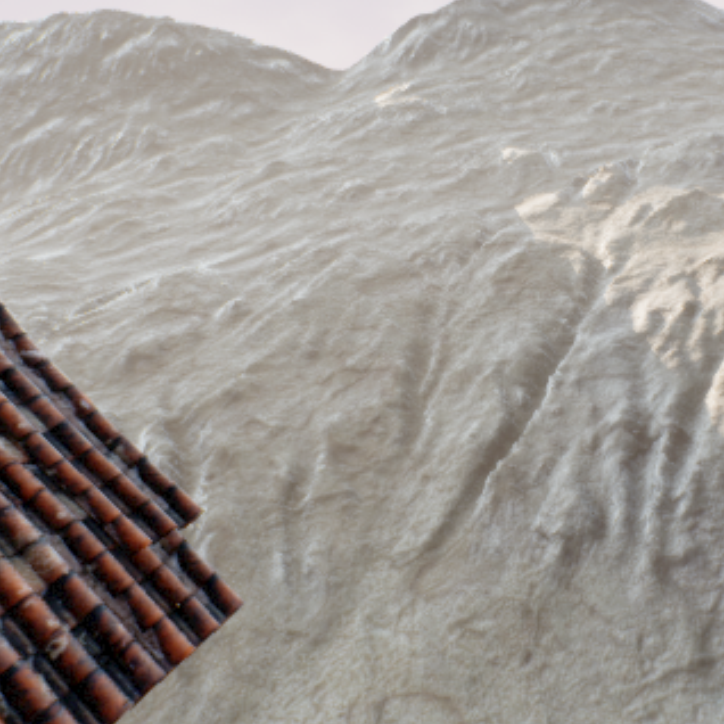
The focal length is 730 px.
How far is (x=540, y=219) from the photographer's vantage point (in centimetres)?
4544

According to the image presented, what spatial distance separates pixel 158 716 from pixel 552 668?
34.0ft

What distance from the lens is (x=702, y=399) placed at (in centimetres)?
2559

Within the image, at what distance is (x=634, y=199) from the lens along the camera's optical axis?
44.7m

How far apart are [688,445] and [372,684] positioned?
496 inches

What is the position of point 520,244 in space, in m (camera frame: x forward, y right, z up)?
(40.48, 9.14, 6.80)

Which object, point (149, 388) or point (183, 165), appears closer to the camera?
point (149, 388)

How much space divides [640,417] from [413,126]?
53.7 meters

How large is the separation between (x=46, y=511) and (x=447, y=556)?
21.0 meters

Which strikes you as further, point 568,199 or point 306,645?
point 568,199

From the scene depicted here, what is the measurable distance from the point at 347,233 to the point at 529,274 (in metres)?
16.2

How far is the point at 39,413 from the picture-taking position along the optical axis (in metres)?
4.09

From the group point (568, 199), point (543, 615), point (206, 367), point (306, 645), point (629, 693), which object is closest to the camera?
point (629, 693)

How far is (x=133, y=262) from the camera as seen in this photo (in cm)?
5381

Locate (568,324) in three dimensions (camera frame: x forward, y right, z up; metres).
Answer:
(33.14, 9.71, 1.81)

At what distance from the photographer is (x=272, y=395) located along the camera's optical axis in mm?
32997

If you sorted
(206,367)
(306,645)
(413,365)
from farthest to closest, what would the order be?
1. (206,367)
2. (413,365)
3. (306,645)

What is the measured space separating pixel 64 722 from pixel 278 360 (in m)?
32.5

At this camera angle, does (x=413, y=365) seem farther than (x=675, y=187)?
No

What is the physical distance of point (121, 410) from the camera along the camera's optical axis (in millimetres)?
33538

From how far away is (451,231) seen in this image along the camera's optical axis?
4561 cm

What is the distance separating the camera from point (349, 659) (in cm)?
2138

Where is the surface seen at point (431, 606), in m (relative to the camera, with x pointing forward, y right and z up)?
(22.24, 2.18, -7.03)
